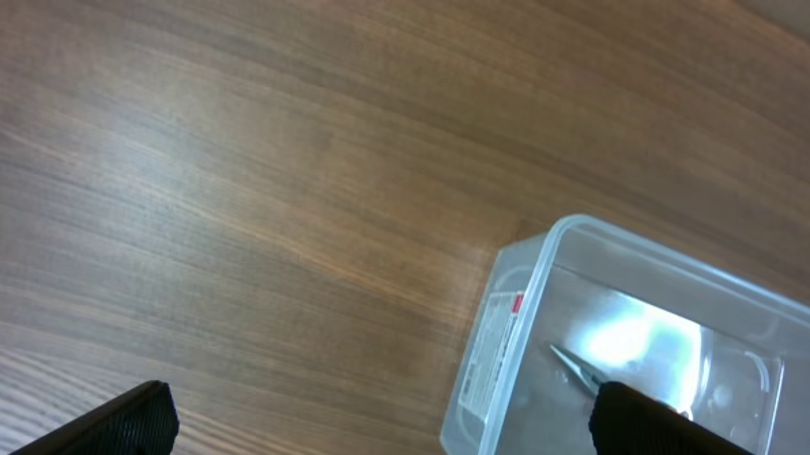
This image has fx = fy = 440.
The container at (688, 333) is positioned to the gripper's right.
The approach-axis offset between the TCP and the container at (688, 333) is 0.237 m.
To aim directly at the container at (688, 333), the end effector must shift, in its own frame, down.
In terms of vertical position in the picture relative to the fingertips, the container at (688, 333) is further up.
